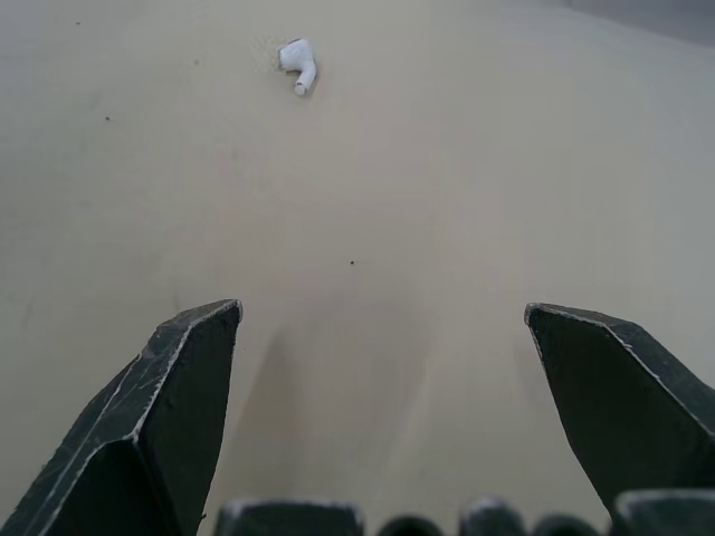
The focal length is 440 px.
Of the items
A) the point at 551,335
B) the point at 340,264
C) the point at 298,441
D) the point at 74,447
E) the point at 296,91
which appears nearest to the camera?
the point at 74,447

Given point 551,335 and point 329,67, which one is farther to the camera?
point 329,67

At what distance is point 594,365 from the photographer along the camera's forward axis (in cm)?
7.8

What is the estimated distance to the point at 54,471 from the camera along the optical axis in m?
0.054

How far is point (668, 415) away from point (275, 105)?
17.4 cm

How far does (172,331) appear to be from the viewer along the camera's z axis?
0.244 feet

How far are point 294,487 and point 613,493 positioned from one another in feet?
0.252

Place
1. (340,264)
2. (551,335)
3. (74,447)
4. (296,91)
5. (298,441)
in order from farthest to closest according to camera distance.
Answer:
1. (296,91)
2. (340,264)
3. (298,441)
4. (551,335)
5. (74,447)

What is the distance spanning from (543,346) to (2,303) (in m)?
0.155

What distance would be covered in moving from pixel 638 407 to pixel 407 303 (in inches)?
3.43

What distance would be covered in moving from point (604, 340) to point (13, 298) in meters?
0.161

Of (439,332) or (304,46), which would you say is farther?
(304,46)

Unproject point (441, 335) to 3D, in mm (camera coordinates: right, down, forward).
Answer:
(27, 21, 144)

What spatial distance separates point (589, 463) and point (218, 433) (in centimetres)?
7.0

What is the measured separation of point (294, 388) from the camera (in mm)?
130

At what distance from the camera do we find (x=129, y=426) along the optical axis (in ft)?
0.190

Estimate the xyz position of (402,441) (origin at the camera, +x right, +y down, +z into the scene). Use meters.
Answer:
(0.012, 0.049, 0.125)

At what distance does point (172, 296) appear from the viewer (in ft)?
0.461

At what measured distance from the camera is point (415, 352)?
14.0cm

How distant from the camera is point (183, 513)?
0.215ft

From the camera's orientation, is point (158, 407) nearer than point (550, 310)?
Yes

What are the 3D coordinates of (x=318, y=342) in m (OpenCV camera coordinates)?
(-0.013, 0.023, 0.139)

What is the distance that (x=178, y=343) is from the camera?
7.1 centimetres
